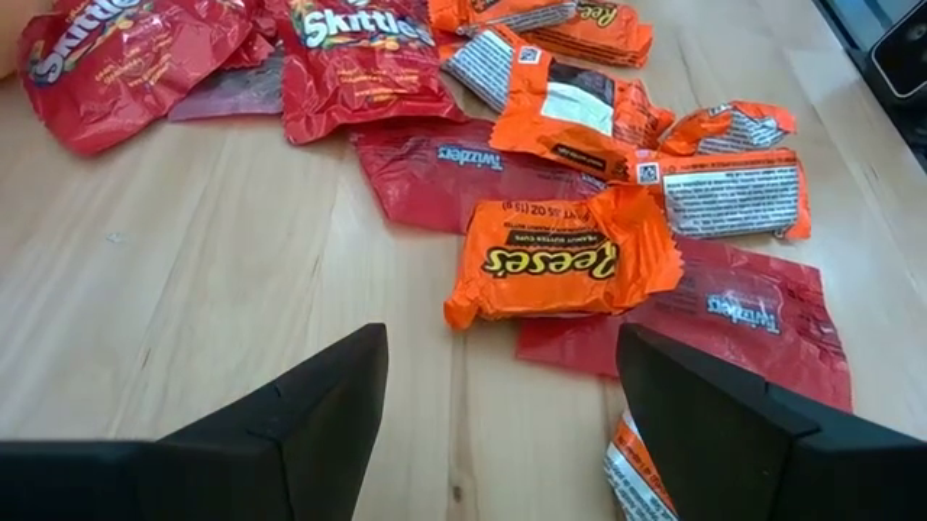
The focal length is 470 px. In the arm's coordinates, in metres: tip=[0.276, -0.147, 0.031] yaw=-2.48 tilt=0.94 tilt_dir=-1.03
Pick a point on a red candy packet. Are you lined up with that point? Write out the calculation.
Red candy packet: pixel (745, 311)
Where the gripper would land if lowered straight down: (480, 398)
Gap right in the picture ≈ 0.091 m
Gap up in the picture ≈ 0.031 m
Picture right, in the arm's axes = (cos(yaw), sin(yaw)) = (cos(-2.48), sin(-2.48)) = (-0.789, -0.614)
Picture up, in the arm's axes = (-sin(yaw), cos(yaw)) = (0.614, -0.789)
Move = gap right · picture right + gap up · picture up = 0.091 · (-0.789, -0.614) + 0.031 · (0.614, -0.789) = (-0.053, -0.080) m
New position = tip + move = (0.276, -0.147) + (-0.053, -0.080) = (0.223, -0.227) m
Length of the move = √((-0.053)² + (-0.080)²) = 0.096 m
Lined up (within 0.02 m)? 0.096 ≥ 0.02, so no
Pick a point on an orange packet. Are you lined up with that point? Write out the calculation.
Orange packet: pixel (561, 258)
Where the gripper would land if lowered straight down: (480, 398)
Gap right in the picture ≈ 0.025 m
Gap up in the picture ≈ 0.042 m
Picture right, in the arm's axes = (cos(yaw), sin(yaw)) = (cos(-2.48), sin(-2.48)) = (-0.789, -0.614)
Picture up, in the arm's axes = (-sin(yaw), cos(yaw)) = (0.614, -0.789)
Move = gap right · picture right + gap up · picture up = 0.025 · (-0.789, -0.614) + 0.042 · (0.614, -0.789) = (0.006, -0.048) m
New position = tip + move = (0.276, -0.147) + (0.006, -0.048) = (0.282, -0.195) m
Length of the move = √(0.006² + (-0.048)²) = 0.048 m
Lined up (within 0.02 m)? 0.048 ≥ 0.02, so no
